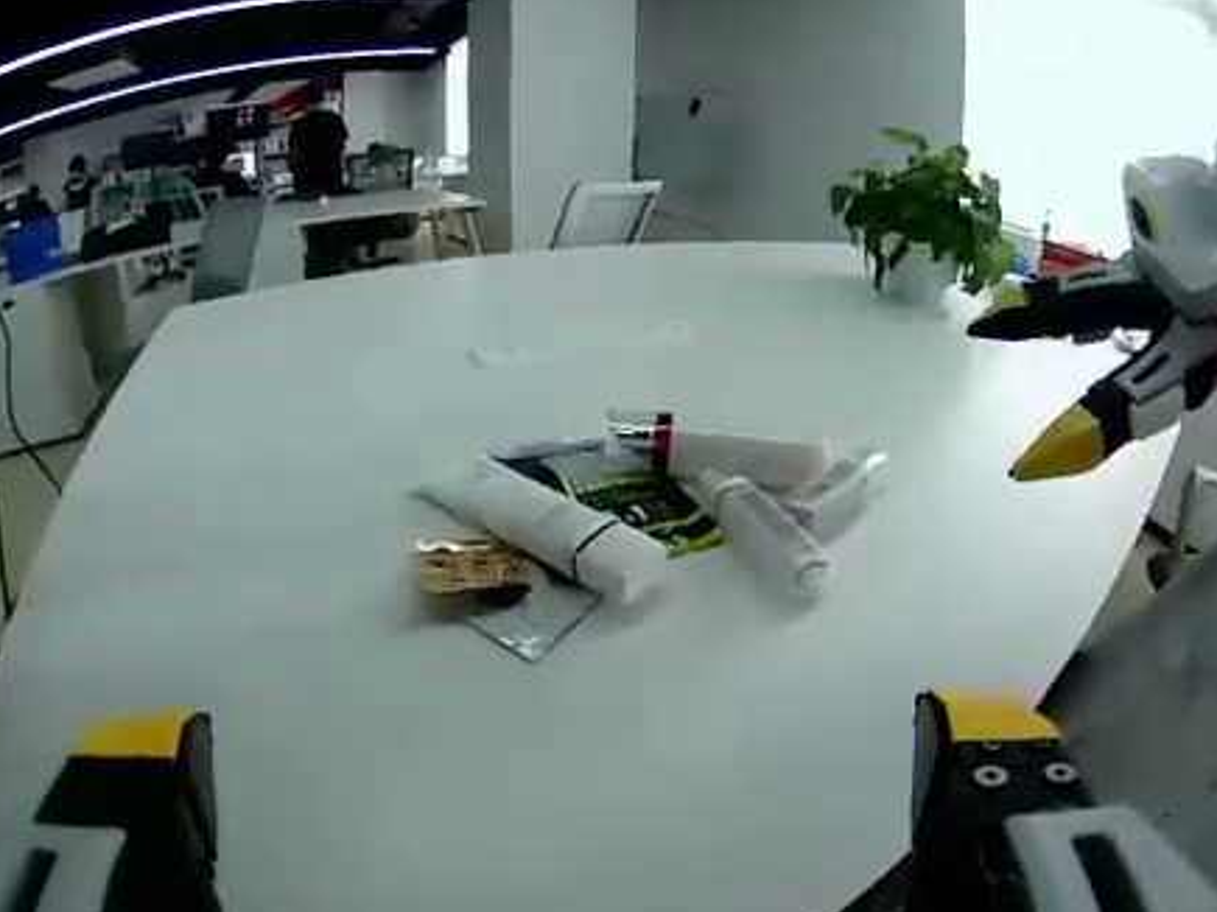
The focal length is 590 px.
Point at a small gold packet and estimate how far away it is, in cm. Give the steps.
Position in the image: (451, 563)
Edge pixels: (418, 567), (524, 567)
Size in pixels = 524 - 418 = 106 px
True size ~ 6.1 cm
Depth = focal length * true size / size in pixels = 590 * 6.1 / 106 = 34.0 cm
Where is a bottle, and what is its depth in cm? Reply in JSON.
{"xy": [787, 555], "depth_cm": 31.6}
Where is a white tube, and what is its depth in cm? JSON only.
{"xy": [588, 546], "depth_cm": 31.7}
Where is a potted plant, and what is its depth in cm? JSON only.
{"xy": [924, 219], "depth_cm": 86.8}
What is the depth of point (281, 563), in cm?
33.9
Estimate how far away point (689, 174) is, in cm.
339.3
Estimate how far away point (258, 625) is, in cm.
29.0
